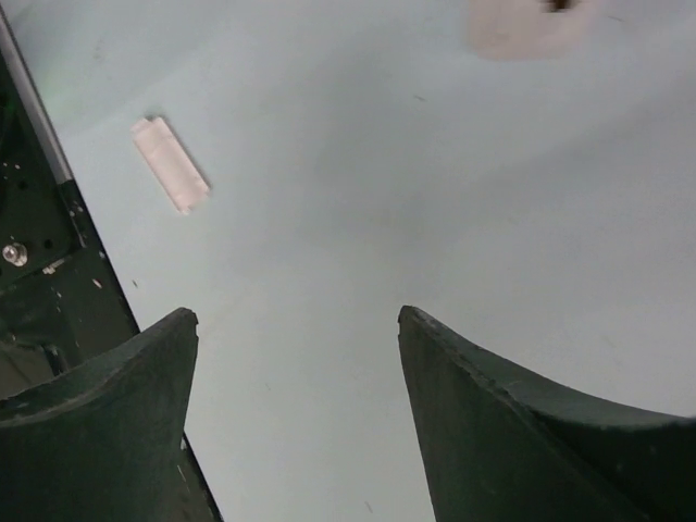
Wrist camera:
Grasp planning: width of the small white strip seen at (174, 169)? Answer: 2 cm
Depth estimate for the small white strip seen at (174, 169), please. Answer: 28 cm
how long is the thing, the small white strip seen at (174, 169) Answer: 6 cm
